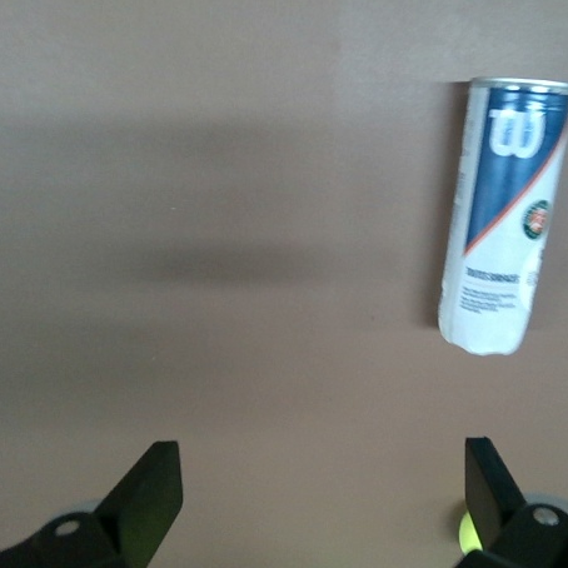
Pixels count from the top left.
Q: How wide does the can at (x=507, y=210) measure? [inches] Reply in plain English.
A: To fit around the can at (x=507, y=210), the fingers should spread 2.8 in.
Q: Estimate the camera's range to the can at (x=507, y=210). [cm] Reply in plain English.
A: The camera is separated from the can at (x=507, y=210) by 35.5 cm.
